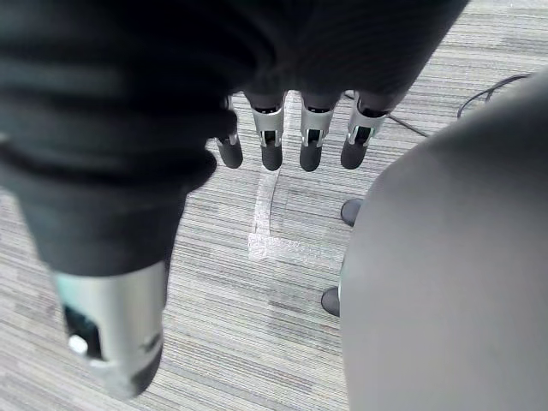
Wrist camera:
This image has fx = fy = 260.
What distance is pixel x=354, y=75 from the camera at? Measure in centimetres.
7.8 cm.
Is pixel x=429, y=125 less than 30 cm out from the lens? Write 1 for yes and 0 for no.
0
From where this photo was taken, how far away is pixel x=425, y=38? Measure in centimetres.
6.6 cm.
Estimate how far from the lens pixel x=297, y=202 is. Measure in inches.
26.9 in.
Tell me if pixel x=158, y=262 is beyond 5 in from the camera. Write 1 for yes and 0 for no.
0
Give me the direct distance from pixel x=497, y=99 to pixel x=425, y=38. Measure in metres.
0.073 m.
